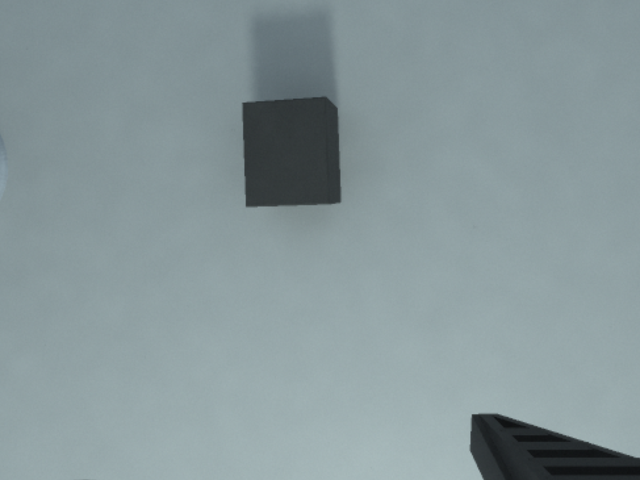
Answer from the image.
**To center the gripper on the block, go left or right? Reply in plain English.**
The block? right.

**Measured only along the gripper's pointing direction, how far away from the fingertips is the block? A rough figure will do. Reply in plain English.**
Roughly 8 inches ahead of the tips.

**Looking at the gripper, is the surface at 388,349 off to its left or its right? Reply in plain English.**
Hmm, right.

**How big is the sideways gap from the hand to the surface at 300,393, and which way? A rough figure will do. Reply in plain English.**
Best guess: 1 inch right.

